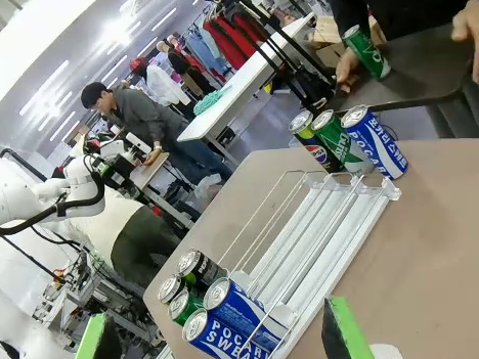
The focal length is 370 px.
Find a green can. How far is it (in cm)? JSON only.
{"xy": [328, 127], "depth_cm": 61.4}
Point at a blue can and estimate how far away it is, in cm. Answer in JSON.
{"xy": [207, 333], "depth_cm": 47.1}
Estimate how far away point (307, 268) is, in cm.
60.7
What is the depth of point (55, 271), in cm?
292.3
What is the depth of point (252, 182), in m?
1.036
